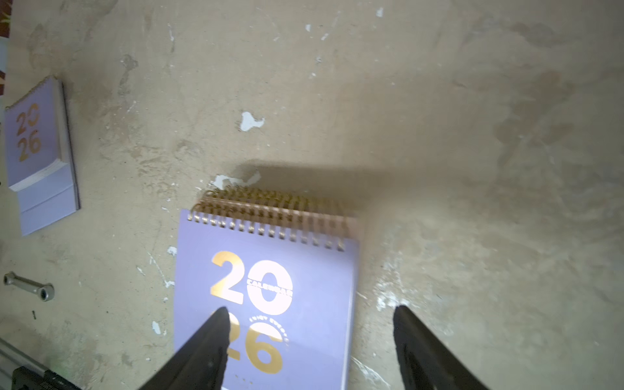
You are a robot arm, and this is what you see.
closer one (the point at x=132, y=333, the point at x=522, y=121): the point at x=522, y=121
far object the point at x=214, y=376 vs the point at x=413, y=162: the point at x=413, y=162
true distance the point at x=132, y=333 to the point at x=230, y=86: 33 centimeters
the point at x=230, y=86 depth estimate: 26 centimeters
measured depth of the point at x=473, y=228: 18 centimeters
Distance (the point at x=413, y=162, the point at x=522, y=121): 8 centimeters
